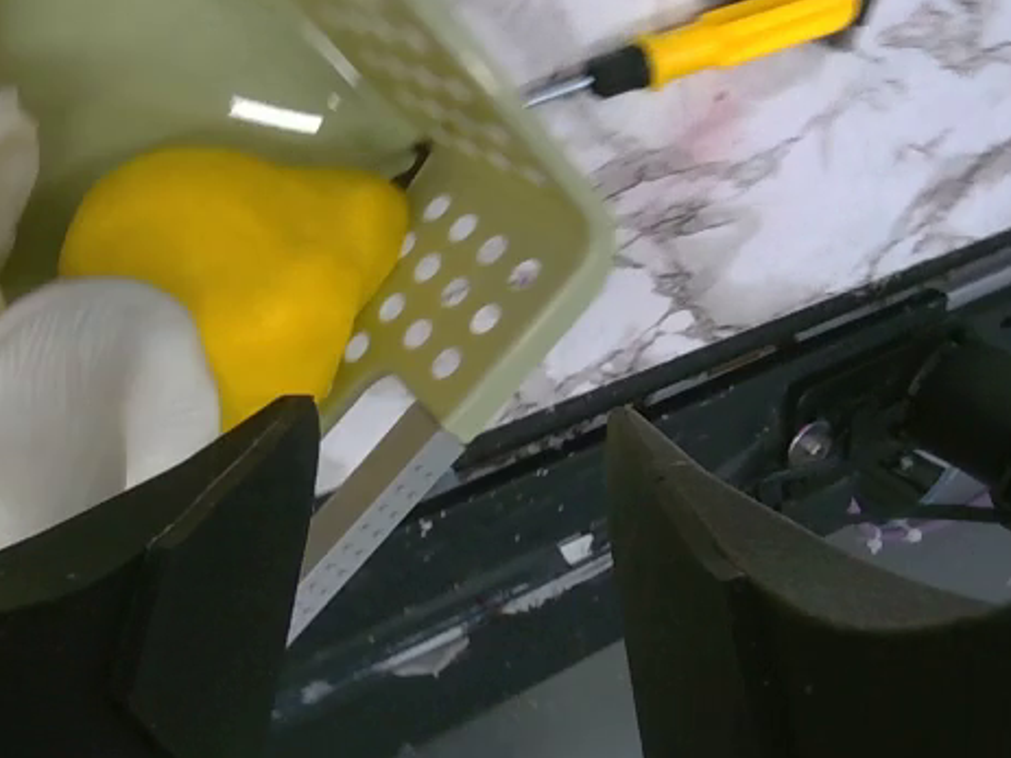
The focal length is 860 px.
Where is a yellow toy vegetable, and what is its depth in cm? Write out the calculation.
Location: (269, 250)
Endpoints: (90, 192), (350, 327)
Span in the image = sqrt((350 - 90)^2 + (327 - 192)^2) = 293 px
Real span ≈ 6.6 cm
Depth = focal length * real span / span in the image = 860 * 6.6 / 293 = 19.4 cm
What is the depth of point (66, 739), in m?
0.066
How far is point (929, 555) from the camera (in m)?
0.534
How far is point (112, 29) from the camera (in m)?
0.208
